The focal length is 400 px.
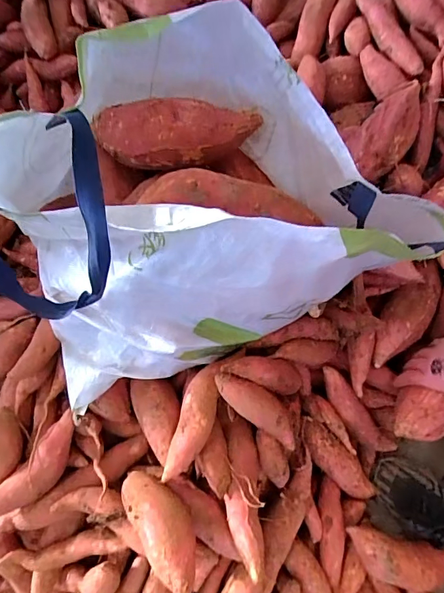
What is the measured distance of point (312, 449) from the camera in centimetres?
60.1

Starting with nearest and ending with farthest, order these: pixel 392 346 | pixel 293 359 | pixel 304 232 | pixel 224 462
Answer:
pixel 304 232 < pixel 224 462 < pixel 293 359 < pixel 392 346

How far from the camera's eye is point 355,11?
0.705m

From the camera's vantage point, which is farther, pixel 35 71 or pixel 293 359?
pixel 35 71

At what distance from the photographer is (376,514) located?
0.649 metres

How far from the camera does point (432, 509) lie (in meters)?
0.598

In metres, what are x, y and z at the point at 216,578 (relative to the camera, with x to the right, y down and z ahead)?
(-0.008, 0.375, 0.518)

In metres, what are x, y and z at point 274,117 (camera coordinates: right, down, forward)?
(0.057, -0.195, 0.453)

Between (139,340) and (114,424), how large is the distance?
160mm

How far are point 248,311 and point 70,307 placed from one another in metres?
0.179

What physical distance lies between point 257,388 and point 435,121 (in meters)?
0.472

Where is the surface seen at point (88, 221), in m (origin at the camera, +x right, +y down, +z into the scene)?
(-0.106, -0.059, 0.319)

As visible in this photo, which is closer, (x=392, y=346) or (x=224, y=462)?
(x=224, y=462)

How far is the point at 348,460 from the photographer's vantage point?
59.9 cm

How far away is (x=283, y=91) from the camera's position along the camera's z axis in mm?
411

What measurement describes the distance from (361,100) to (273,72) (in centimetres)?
34.8

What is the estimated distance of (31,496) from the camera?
1.605 feet

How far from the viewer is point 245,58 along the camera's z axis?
41.7cm

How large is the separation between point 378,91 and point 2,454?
29.84 inches

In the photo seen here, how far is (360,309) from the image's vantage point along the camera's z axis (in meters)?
0.594

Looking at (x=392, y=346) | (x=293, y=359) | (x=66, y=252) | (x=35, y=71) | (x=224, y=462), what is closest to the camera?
(x=66, y=252)

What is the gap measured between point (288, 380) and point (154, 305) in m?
0.214

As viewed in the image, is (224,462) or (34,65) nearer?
(224,462)
